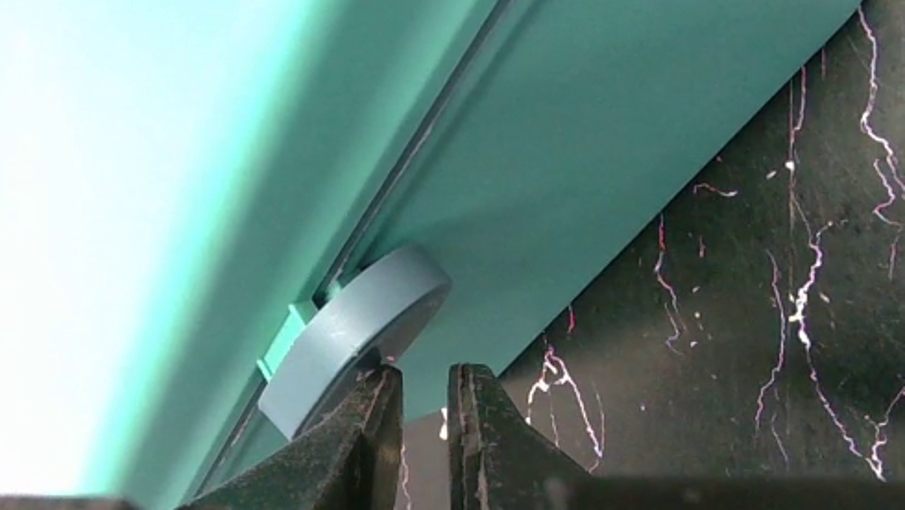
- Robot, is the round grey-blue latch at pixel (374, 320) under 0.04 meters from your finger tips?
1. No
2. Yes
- 2. Yes
